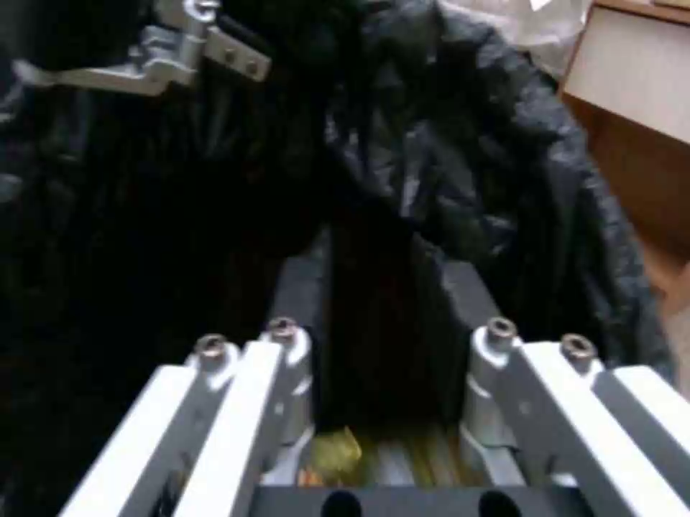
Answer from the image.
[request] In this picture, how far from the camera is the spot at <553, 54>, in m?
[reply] 0.91
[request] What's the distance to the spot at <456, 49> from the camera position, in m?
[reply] 0.15
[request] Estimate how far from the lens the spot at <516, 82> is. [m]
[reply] 0.15
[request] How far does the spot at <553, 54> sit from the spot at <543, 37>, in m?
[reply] 0.14
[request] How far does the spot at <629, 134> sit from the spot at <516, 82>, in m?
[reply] 1.17
